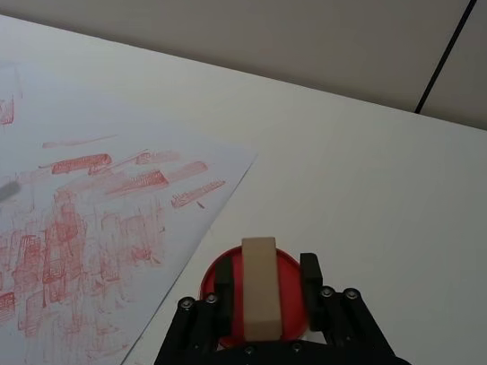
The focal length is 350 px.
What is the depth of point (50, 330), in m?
0.203
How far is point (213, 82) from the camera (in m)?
0.339
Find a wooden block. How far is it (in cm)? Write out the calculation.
Position in the image: (260, 288)
Edges: (243, 289), (279, 287)
Span in pixels = √((279 − 243)² + (289 − 287)²) = 36 px
Physical span ≈ 1.6 cm
Depth = focal length × physical span ÷ span in pixels = 350 × 1.6 ÷ 36 = 15.6 cm
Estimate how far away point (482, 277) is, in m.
0.226
